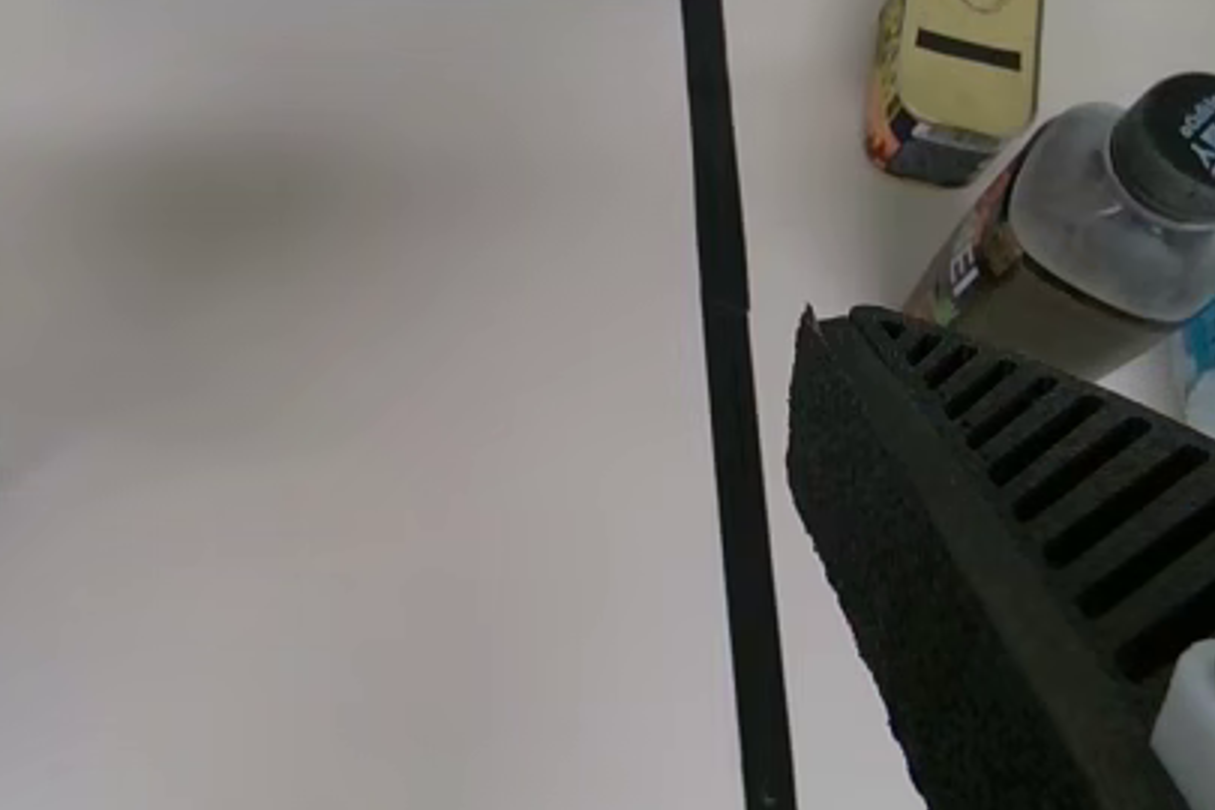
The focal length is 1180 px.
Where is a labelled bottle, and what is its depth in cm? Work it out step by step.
Location: (1093, 247)
Edge pixels: (1020, 155), (1205, 298)
Size in pixels = sqrt((1205 - 1020)^2 + (298 - 155)^2) = 234 px
Physical size: about 6.6 cm
Distance = focal length * physical size / size in pixels = 1180 * 6.6 / 234 = 33.3 cm
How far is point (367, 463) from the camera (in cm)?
44.4
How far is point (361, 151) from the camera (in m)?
0.50
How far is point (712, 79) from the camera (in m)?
0.52
